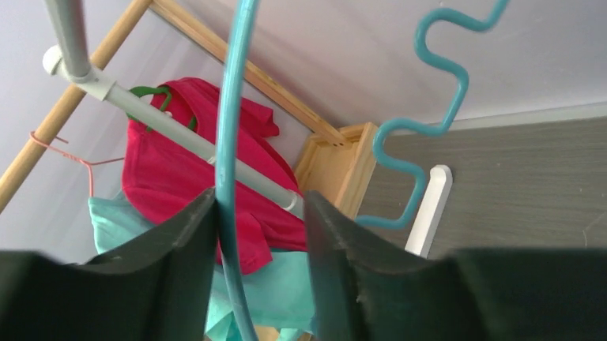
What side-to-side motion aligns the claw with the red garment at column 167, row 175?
Left by 0.153m.
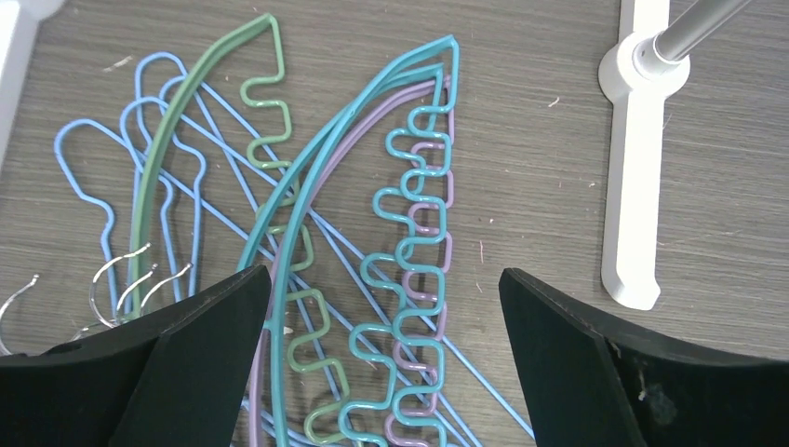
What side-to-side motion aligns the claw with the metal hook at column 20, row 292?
Left by 0.252m.
